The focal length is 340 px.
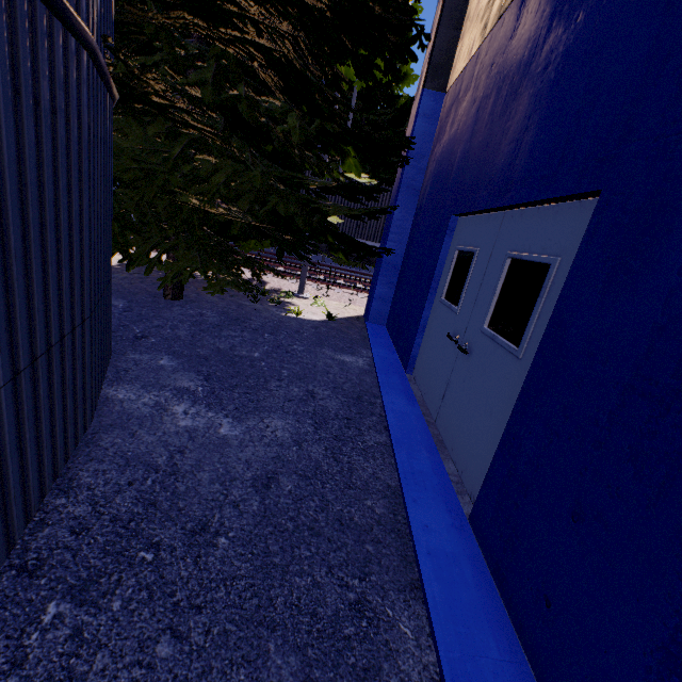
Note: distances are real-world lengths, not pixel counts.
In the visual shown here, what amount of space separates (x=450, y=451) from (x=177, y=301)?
19.5ft

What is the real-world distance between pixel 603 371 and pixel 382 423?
8.40 feet

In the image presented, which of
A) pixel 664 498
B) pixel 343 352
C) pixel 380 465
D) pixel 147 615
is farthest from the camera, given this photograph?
pixel 343 352

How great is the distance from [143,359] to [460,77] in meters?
6.88

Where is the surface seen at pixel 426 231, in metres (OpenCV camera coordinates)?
(1.55, -1.97, 6.15)

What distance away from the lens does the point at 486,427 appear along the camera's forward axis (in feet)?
9.70

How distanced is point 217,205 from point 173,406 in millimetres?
2381

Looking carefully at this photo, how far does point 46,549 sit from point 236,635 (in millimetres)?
1183

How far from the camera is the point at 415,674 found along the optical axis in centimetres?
172

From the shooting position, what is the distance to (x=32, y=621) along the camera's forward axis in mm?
1595

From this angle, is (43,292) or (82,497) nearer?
(43,292)

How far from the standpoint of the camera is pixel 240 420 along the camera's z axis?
3469mm

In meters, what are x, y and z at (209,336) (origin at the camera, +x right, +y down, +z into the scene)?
(-2.11, -0.08, 5.48)

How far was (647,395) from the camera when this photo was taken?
4.85 feet

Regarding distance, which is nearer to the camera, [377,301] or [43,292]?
[43,292]

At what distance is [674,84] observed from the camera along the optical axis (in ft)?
5.46

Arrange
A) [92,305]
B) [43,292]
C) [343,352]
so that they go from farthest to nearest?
[343,352]
[92,305]
[43,292]

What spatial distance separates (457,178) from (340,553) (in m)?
4.91

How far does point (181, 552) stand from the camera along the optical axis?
2.05m

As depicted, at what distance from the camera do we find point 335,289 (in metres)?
11.6

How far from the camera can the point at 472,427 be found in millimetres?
3201

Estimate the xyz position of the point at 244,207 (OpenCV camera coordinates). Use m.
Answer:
(-1.32, -1.83, 4.67)

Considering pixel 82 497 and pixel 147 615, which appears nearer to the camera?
pixel 147 615
